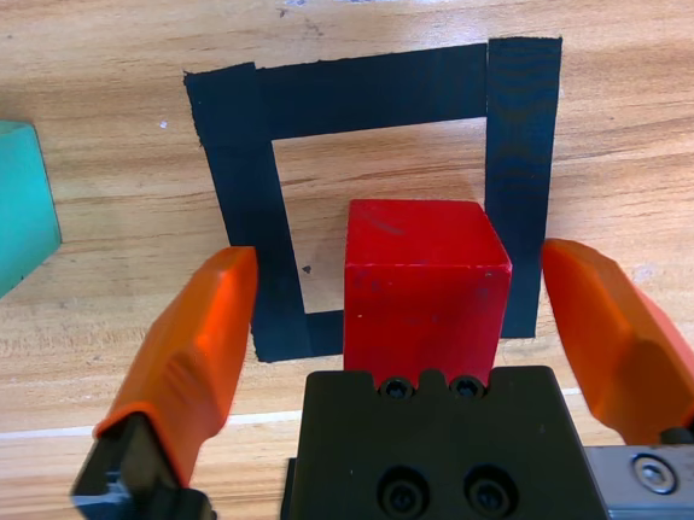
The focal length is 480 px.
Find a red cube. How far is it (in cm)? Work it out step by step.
Position in the image: (423, 280)
Endpoints: (344, 292), (507, 295)
Apparent size = sqrt((507 - 344)**2 + (295 - 292)**2) = 163 px
True size ~ 3.8 cm
Depth = focal length * true size / apparent size = 480 * 3.8 / 163 = 11.2 cm
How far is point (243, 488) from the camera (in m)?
0.210
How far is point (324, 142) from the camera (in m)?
0.138
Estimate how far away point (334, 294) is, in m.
0.163
